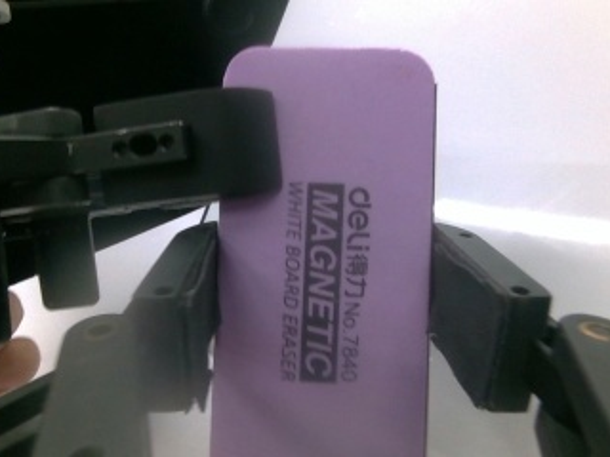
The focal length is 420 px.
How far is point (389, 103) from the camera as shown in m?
0.084

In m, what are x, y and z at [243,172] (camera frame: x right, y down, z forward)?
(-0.014, -0.013, 0.092)

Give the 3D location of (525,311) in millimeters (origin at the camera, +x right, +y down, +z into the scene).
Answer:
(35, 13, 67)

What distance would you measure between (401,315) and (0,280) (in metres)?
0.094

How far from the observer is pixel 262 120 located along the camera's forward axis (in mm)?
85

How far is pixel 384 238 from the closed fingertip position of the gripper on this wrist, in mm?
31

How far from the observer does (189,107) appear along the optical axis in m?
0.089

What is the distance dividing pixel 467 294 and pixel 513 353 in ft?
0.039

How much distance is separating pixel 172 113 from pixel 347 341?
0.062 metres

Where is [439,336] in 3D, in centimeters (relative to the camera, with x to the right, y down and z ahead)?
(2.7, 2.2, 8.6)

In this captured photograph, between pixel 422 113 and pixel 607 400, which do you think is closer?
pixel 607 400

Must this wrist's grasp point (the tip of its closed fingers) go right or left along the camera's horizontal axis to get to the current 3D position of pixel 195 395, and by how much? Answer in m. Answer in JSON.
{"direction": "left", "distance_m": 0.022}

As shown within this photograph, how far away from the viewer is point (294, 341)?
0.276ft

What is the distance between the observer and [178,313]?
0.210 feet

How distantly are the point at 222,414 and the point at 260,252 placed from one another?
34 mm

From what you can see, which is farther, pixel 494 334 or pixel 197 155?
pixel 197 155

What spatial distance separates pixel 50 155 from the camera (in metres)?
0.082

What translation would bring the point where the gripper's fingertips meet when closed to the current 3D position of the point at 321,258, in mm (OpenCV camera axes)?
(0, 0, -29)

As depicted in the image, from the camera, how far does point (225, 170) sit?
9.1 cm

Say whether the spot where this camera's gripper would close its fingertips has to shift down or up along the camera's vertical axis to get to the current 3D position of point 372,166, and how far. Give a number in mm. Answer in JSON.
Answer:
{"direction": "up", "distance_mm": 19}

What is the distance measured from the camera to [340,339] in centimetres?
8.5

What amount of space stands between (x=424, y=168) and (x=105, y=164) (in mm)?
67

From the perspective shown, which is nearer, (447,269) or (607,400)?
(607,400)

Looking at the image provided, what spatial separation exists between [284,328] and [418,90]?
55mm

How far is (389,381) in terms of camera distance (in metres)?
0.086
